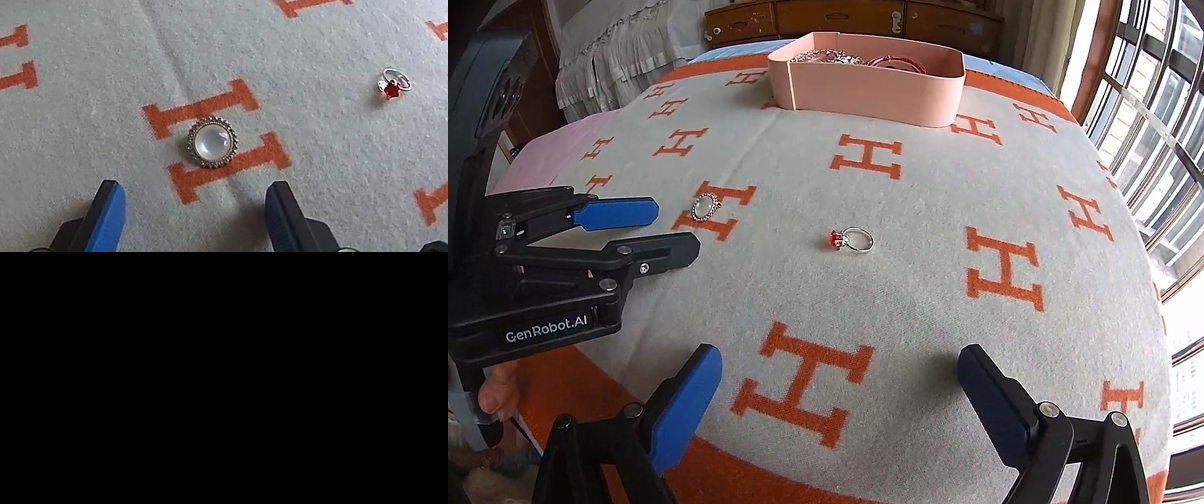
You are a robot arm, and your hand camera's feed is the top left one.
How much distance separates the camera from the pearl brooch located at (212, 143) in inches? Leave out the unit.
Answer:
5.5
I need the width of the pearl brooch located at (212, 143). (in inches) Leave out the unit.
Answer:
0.8
